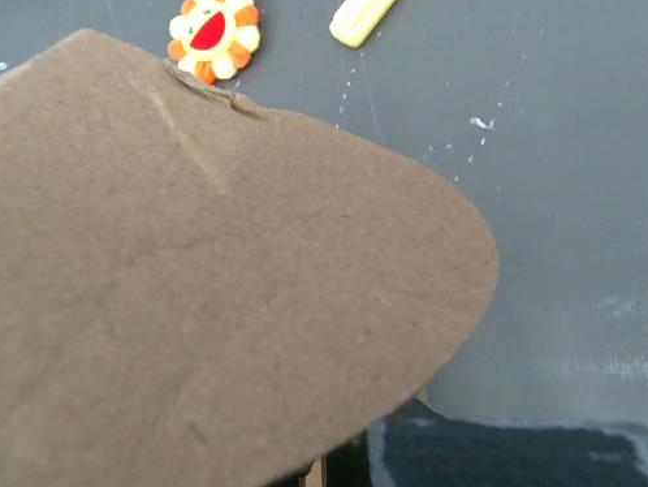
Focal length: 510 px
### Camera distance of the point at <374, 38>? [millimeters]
311 mm

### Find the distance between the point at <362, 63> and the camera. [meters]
0.310 m

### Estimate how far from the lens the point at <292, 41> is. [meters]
0.331 m

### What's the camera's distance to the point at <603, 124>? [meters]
0.257 m

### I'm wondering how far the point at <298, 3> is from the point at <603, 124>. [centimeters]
20.3 cm

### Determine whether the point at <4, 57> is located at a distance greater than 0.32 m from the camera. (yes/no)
yes

